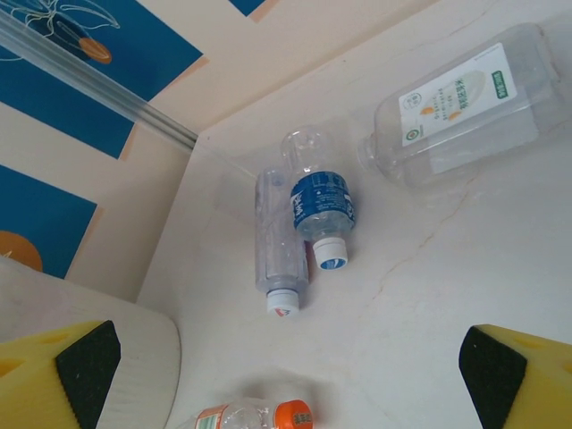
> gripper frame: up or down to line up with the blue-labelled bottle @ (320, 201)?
down
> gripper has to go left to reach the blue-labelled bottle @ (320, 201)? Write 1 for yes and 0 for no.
0
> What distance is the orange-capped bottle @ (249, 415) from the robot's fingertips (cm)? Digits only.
26.3
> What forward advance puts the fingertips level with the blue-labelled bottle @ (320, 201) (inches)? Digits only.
9.4
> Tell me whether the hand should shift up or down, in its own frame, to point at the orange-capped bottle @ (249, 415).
down
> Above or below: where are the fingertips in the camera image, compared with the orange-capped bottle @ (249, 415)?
above
